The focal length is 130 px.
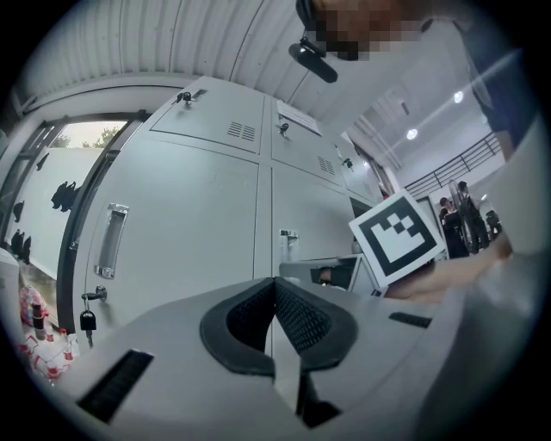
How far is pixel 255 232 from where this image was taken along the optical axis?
0.21 m

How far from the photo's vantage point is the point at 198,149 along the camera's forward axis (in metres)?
0.22

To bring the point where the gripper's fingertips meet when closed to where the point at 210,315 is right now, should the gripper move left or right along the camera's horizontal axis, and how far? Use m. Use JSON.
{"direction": "left", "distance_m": 0.039}

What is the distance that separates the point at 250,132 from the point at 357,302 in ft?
1.24

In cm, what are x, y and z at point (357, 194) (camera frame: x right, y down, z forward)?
(31.8, -8.4, 44.3)

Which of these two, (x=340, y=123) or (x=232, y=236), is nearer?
(x=232, y=236)

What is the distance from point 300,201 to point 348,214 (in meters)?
0.18

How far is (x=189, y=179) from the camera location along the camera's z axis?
0.19 m

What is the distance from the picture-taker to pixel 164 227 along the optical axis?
149 mm

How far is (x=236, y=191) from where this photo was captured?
222mm

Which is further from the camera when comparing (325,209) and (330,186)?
(330,186)

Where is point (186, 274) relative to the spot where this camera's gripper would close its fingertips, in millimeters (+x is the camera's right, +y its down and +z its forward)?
(-123, 23, 33)

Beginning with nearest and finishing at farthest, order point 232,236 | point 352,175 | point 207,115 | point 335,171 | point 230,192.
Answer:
point 232,236
point 230,192
point 207,115
point 335,171
point 352,175

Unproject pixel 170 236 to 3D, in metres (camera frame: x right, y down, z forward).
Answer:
(-0.142, 0.028, 0.150)

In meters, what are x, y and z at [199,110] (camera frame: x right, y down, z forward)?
(-0.197, -0.278, 0.256)

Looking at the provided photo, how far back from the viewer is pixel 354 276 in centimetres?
9.9

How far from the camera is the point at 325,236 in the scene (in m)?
0.28

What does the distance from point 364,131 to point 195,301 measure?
5305mm

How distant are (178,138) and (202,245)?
8.89 inches

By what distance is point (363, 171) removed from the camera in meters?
0.58

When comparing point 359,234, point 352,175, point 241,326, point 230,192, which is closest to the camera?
point 241,326

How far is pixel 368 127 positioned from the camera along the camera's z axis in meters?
3.22

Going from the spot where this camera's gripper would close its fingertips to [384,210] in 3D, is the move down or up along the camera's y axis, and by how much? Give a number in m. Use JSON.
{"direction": "up", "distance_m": 0.059}

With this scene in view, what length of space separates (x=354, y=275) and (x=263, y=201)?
18.4 centimetres

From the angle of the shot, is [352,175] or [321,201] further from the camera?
[352,175]

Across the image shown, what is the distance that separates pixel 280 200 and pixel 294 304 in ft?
0.67

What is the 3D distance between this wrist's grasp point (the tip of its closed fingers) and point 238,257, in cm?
9.5
